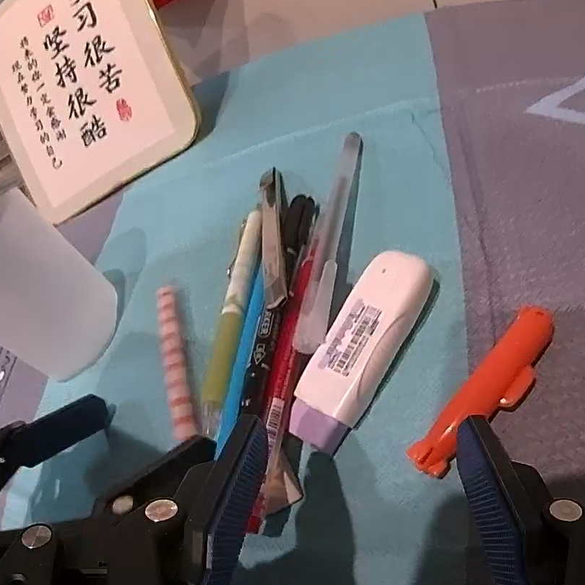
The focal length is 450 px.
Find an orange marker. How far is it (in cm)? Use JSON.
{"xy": [498, 384], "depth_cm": 13.6}
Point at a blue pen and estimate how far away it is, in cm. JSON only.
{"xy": [241, 365], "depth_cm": 16.0}
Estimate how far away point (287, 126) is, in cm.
29.0
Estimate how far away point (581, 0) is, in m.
0.296
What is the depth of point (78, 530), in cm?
6.7
